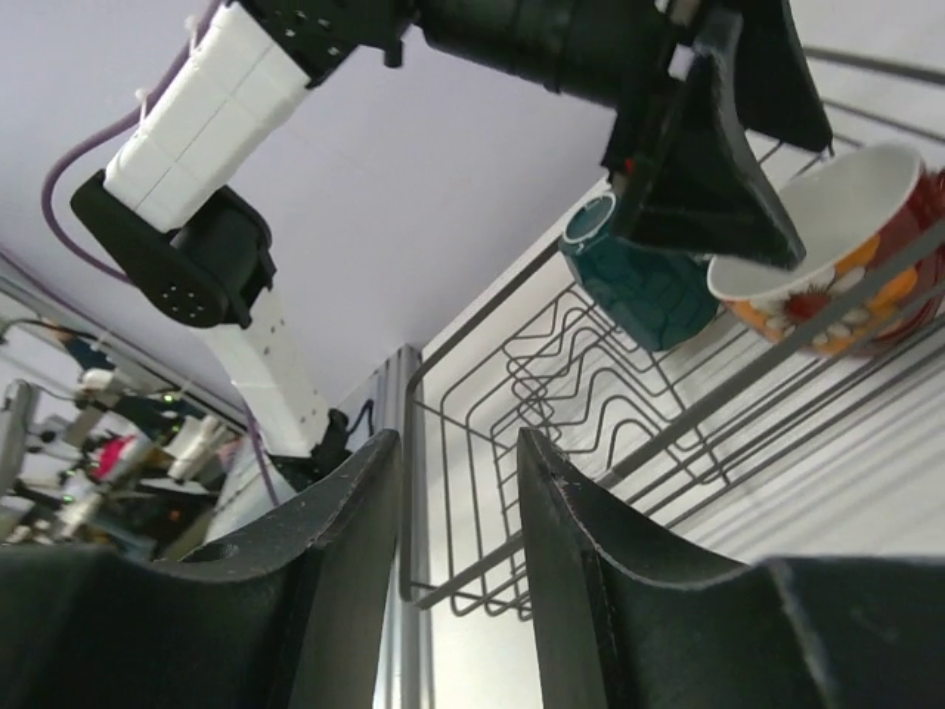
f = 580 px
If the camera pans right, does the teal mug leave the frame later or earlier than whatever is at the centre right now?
later
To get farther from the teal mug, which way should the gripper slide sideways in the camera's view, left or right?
left
